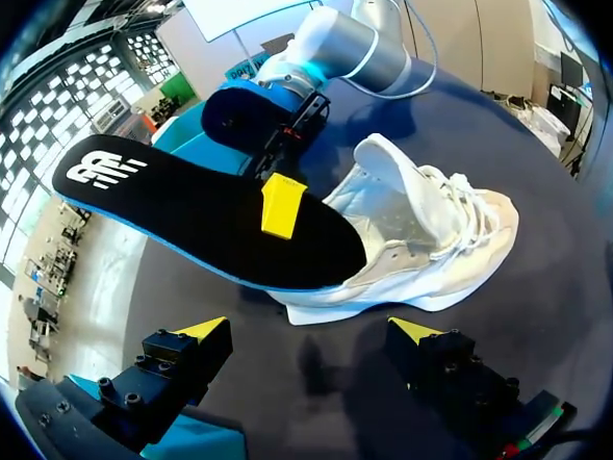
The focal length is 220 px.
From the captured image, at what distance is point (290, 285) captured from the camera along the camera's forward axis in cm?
12.9

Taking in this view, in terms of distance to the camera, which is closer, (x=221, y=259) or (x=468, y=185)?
(x=221, y=259)

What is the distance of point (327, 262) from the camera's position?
0.156 meters

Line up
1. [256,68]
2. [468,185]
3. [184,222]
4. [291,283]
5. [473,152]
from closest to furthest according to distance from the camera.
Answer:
[184,222]
[291,283]
[468,185]
[473,152]
[256,68]

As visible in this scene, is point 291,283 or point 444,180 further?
point 444,180

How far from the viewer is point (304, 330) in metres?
0.225

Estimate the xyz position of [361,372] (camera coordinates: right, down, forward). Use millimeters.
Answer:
(55, 140, 180)

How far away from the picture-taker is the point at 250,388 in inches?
7.90

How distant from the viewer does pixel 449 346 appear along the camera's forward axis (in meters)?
0.062

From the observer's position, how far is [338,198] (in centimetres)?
18.9

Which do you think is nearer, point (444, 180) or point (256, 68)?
point (444, 180)

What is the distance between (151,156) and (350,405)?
0.267 metres

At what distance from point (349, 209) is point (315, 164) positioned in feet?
0.695

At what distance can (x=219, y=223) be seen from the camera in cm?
12.1

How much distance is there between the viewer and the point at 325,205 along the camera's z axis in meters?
0.189

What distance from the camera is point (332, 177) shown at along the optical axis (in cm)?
34.8

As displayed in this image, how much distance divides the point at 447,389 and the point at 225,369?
0.262 metres

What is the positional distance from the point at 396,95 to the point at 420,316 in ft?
1.707

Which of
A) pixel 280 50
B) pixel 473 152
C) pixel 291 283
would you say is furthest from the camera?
pixel 280 50

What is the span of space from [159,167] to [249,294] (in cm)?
20.7

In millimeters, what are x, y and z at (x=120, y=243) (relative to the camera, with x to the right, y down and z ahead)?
(-2801, 160, 2424)

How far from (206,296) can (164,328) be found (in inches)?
4.35

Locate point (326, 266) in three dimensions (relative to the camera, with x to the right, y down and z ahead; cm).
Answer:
(1.4, 2.6, 15.4)
